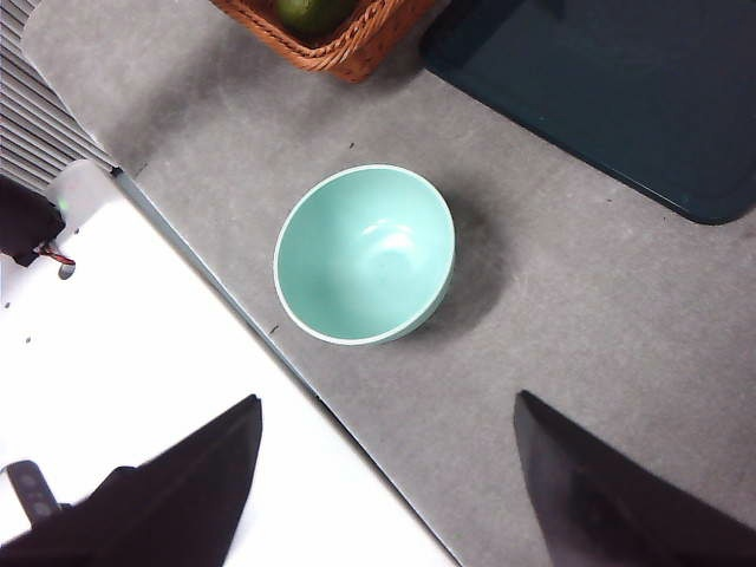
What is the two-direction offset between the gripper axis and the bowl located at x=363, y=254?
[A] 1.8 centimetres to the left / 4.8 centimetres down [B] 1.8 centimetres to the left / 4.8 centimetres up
A

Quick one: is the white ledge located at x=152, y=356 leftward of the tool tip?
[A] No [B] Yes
B

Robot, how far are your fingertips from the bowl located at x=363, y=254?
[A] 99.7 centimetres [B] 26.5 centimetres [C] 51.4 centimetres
B

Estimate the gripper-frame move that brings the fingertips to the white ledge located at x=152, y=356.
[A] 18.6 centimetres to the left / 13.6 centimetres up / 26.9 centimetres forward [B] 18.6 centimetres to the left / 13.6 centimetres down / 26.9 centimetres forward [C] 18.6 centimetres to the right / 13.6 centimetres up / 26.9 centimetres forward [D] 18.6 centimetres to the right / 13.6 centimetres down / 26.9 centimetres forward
B

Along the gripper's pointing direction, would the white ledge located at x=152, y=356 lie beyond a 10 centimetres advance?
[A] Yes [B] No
A

